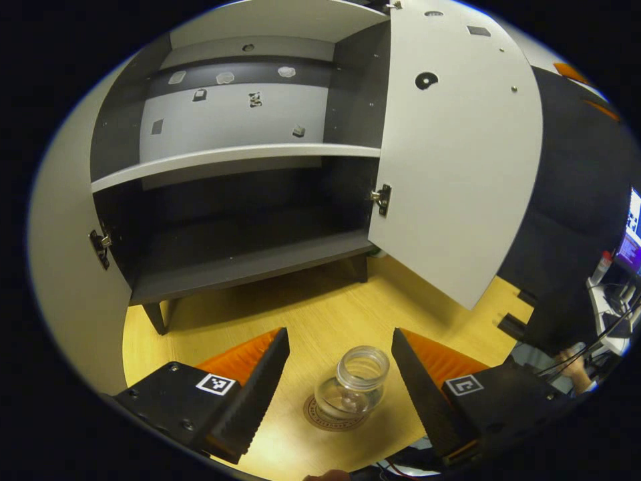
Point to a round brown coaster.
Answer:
(324,420)

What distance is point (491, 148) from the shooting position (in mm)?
156

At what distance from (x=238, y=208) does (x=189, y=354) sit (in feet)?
1.311

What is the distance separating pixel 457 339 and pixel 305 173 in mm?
561

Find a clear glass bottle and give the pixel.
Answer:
(354, 386)

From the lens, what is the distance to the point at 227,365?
90 mm

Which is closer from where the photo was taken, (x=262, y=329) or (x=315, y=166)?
(x=262, y=329)

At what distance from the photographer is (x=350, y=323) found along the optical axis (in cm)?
34.8

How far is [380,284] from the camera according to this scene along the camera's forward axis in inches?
17.42

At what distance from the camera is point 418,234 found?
0.916ft

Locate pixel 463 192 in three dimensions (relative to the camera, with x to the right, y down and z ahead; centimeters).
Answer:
(16.5, -6.6, 20.4)

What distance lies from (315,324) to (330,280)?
130 millimetres

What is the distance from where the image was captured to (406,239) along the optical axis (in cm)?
30.3

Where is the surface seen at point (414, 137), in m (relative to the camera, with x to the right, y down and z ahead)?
(0.127, -0.165, 0.245)

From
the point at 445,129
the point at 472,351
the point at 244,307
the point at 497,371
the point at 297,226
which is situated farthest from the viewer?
the point at 297,226

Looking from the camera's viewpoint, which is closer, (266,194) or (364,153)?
(364,153)

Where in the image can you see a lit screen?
(640, 234)

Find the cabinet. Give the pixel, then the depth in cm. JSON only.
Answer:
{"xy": [236, 174], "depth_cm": 47.6}

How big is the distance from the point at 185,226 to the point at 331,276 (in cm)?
38.0

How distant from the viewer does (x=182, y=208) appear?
1.492 ft

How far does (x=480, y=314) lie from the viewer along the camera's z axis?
33.5cm
